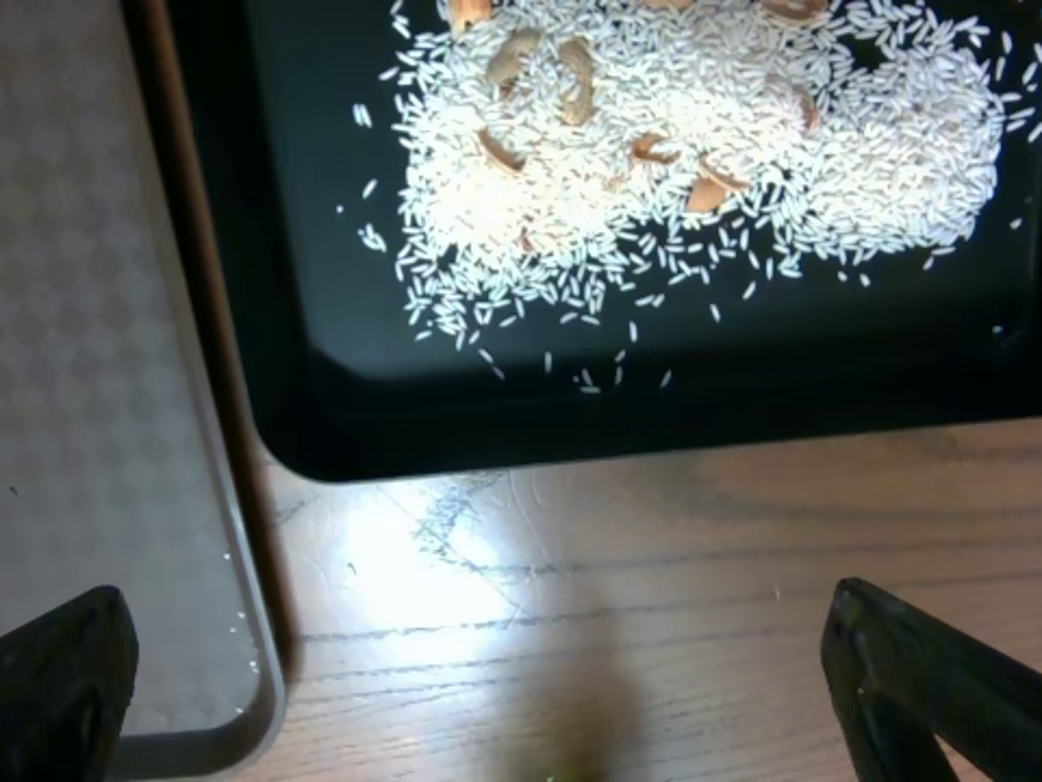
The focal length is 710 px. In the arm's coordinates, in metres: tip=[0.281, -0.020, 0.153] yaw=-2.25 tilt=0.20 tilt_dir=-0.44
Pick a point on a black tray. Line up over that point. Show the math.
Black tray: pixel (1014, 335)
Where the gripper would land: (488, 379)
Gap right in the image ≈ 0.181 m
Gap up in the image ≈ 0.020 m
Image right, in the arm's axes = (cos(yaw), sin(yaw)) = (cos(-2.25), sin(-2.25)) = (-0.628, -0.778)
Image up, in the arm's axes = (-sin(yaw), cos(yaw)) = (0.778, -0.628)
Move = gap right × image right + gap up × image up = 0.181 × (-0.628, -0.778) + 0.020 × (0.778, -0.628) = (-0.098, -0.153) m
Target = tip + move = (0.281, -0.020) + (-0.098, -0.153) = (0.183, -0.173) m
Length of the move = √((-0.098)² + (-0.153)²) = 0.182 m
Lined up already (within 0.02 m)? 0.182 ≥ 0.02, so no
